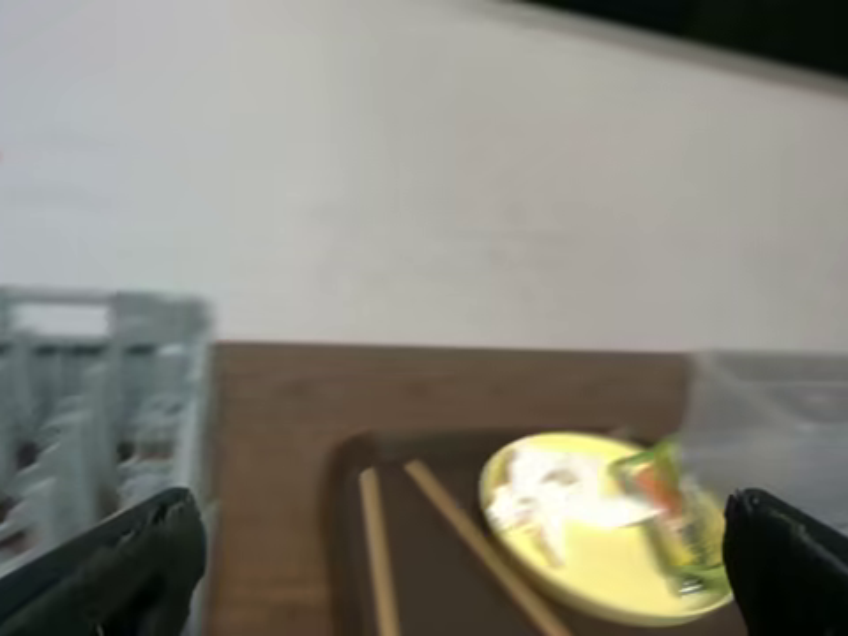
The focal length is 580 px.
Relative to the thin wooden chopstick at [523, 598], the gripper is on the left.
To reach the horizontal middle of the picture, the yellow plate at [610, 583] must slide left.
